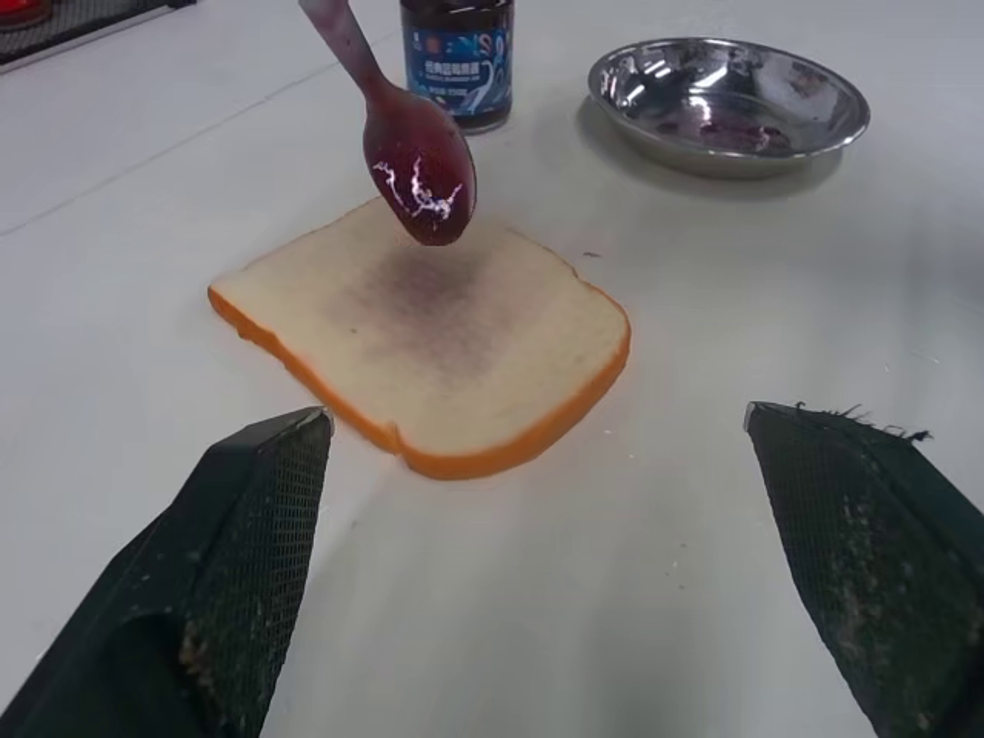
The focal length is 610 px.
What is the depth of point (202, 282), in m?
0.24
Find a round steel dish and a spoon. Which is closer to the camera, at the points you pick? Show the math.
Round steel dish: at (728, 103), depth ~ 34.5 cm
Spoon: at (402, 134), depth ~ 15.4 cm
Compare the depths: 15.4 < 34.5
Answer: spoon
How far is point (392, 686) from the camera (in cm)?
14.3
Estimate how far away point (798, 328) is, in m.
0.23
